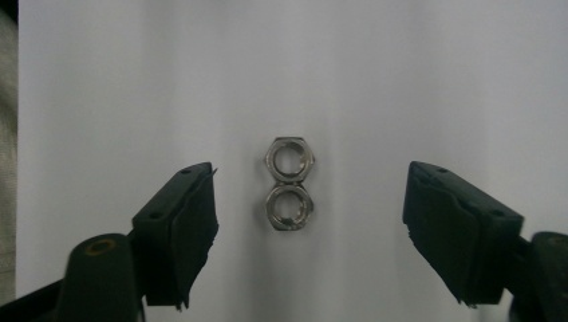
<question>What's the distance from my viewpoint to the small steel hex nut near x=295, y=144 (mm)?</question>
<answer>131mm</answer>
<question>How wide should I open the fingers to get around the small steel hex nut near x=295, y=144 (mm)?</question>
<answer>21mm</answer>
